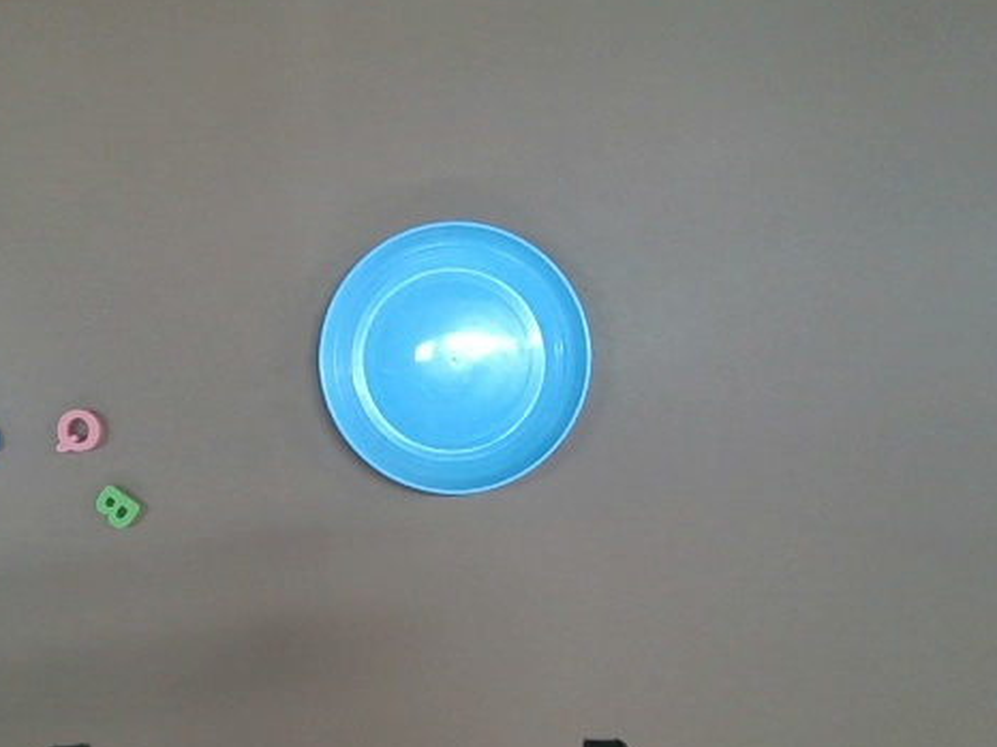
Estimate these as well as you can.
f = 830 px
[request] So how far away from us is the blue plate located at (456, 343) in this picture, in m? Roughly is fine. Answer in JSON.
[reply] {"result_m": 0.62}
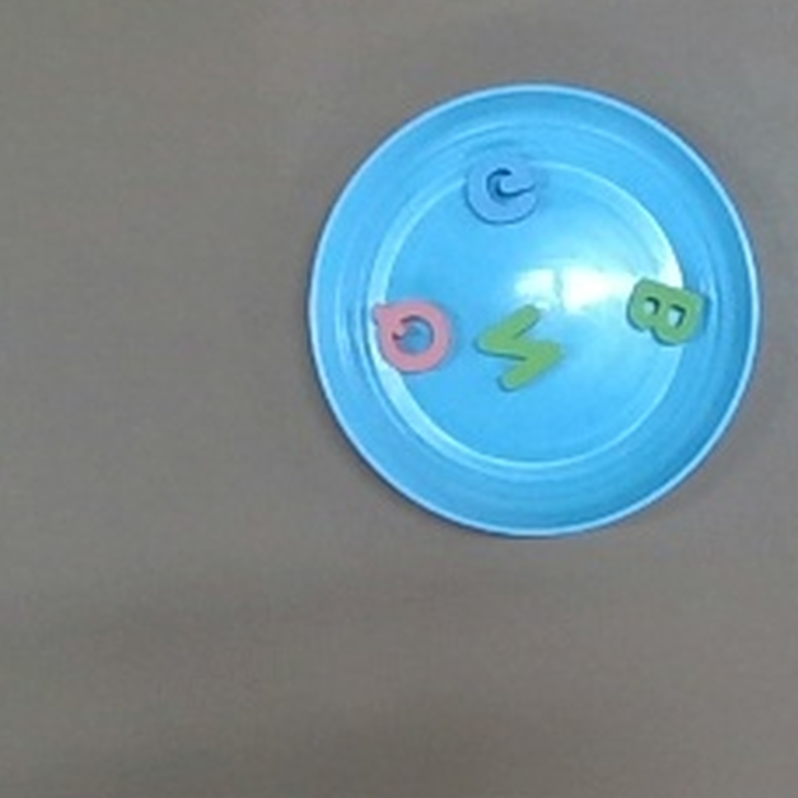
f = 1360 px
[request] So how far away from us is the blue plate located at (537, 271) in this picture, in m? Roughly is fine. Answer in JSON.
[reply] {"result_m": 0.62}
